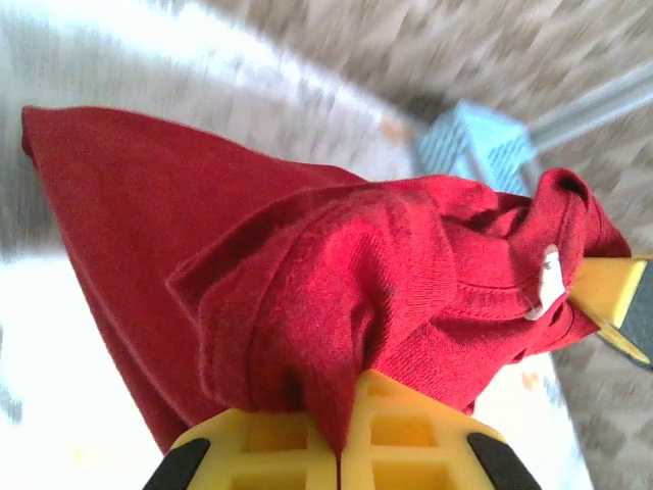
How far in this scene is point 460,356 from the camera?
0.388 ft

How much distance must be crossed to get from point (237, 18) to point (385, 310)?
412mm

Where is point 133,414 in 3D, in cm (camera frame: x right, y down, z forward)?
(-10.5, 9.0, 21.0)

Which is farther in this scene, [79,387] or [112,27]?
[112,27]

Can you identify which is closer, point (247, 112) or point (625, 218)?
point (247, 112)

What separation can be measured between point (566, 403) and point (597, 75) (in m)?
0.538

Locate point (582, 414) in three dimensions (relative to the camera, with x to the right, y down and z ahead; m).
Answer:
(0.438, 0.294, 0.683)

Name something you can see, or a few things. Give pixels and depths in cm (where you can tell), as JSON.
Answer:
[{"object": "plain red soft cloth t-shirt", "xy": [337, 276]}, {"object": "small white cloth label", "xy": [551, 281], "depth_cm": 13.6}]

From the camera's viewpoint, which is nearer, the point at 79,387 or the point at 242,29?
the point at 79,387

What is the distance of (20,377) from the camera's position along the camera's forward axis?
0.183 meters

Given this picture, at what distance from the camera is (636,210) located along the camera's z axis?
650 mm

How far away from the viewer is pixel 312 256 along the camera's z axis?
7.1cm

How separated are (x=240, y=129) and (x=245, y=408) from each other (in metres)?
0.302

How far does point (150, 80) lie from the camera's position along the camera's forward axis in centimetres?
28.7

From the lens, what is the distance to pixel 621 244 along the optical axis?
0.690 feet

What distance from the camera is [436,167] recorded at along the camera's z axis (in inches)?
20.68

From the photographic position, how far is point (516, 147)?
0.712 metres

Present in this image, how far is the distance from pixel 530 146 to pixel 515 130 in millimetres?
38
